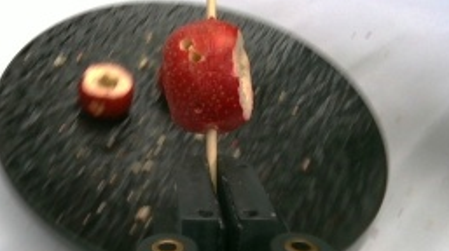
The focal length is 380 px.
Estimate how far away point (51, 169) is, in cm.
17.1
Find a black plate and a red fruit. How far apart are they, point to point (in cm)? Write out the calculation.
Black plate: at (89, 168), depth ≈ 18.0 cm
Red fruit: at (205, 70), depth ≈ 8.0 cm
Difference in the image plane ≈ 5.1 cm
Depth difference = 18.0 - 8.0 = 10.0 cm
Total distance = √(difference in the image plane² + depth difference²) = √(5.1² + 10.0²) = 11.2 cm
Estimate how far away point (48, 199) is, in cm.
15.7
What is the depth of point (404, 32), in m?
0.337
